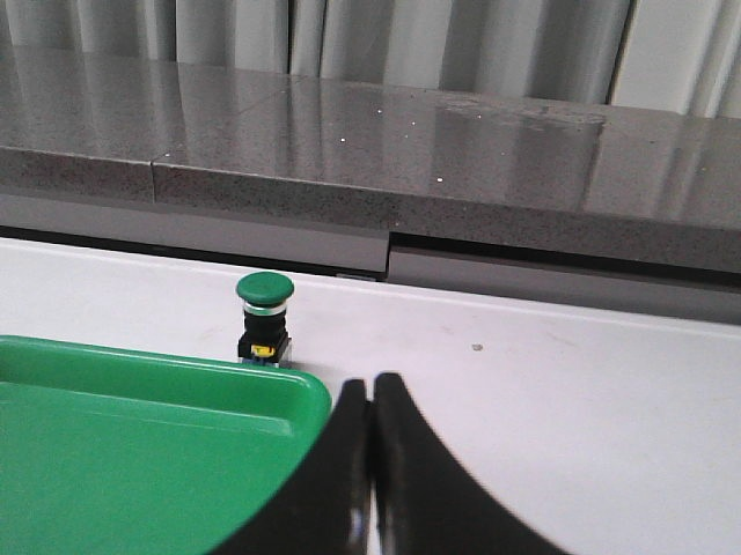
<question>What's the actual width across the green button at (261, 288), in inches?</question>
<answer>1.5 inches.</answer>
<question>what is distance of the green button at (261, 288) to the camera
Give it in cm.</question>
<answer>37.7 centimeters.</answer>
